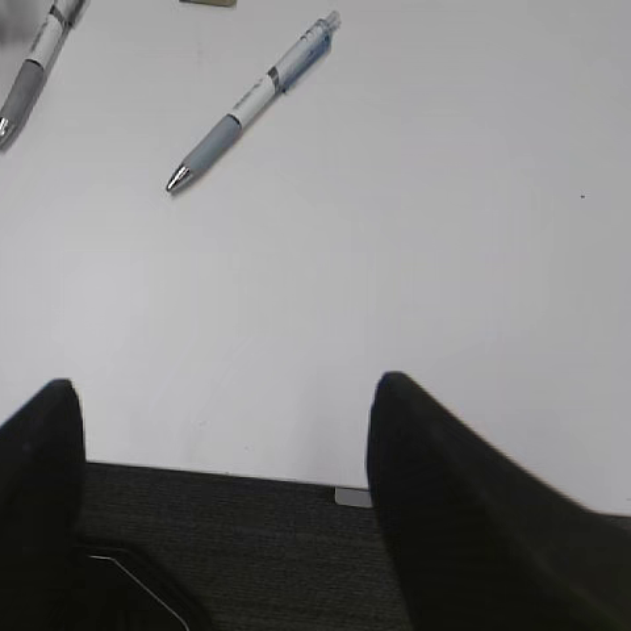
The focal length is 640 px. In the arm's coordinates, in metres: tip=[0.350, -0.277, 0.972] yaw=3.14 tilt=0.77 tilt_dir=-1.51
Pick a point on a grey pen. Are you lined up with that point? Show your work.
Grey pen: pixel (316, 42)
Spot straight below the gripper: (245, 481)
Gap right in the image ≈ 0.044 m
Gap up in the image ≈ 0.236 m
Image right, in the arm's axes = (cos(yaw), sin(yaw)) = (cos(3.14), sin(3.14)) = (-1.000, 0.002)
Image up, in the arm's axes = (-sin(yaw), cos(yaw)) = (-0.002, -1.000)
Move = gap right × image right + gap up × image up = 0.044 × (-1.000, 0.002) + 0.236 × (-0.002, -1.000) = (-0.044, -0.236) m
Target = tip + move = (0.350, -0.277) + (-0.044, -0.236) = (0.306, -0.513) m
Distance to move = √((-0.044)² + (-0.236)²) = 0.240 m
Lined up (within 0.02 m)? 0.240 ≥ 0.02, so no
